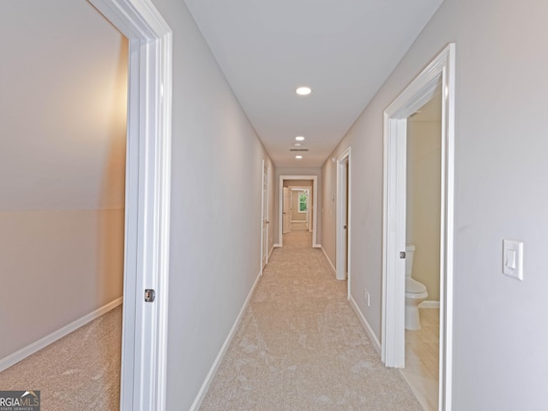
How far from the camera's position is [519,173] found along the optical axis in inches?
37.0

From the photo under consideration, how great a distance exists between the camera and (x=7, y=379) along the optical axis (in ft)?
7.25

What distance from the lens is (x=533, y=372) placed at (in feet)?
2.88

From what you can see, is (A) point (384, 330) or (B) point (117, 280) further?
(B) point (117, 280)

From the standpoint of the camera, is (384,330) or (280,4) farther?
(384,330)

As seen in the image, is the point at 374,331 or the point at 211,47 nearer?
the point at 211,47

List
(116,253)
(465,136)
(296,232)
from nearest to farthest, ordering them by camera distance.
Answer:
(465,136) → (116,253) → (296,232)

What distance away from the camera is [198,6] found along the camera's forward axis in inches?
62.4

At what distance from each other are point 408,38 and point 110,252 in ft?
11.7

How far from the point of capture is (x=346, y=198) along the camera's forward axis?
5.30 metres

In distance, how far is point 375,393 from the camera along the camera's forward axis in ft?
6.57

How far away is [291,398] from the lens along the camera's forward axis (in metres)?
1.95

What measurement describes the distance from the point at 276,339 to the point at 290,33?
248 centimetres

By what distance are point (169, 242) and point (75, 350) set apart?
6.51 feet

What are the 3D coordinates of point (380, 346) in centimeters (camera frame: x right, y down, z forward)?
(88, 115, 245)

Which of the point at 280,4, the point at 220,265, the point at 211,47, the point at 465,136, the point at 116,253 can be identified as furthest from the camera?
the point at 116,253

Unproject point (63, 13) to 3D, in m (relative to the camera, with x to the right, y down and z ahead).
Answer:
(-0.91, -0.83, 1.36)

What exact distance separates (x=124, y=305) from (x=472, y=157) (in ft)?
5.17

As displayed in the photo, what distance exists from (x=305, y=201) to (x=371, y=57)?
53.5ft

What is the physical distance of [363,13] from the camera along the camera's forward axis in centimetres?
160

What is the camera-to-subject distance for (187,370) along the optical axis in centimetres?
171

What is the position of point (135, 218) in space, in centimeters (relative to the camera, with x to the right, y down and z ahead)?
(-59, 6, 132)

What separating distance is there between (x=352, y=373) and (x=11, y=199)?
9.14ft
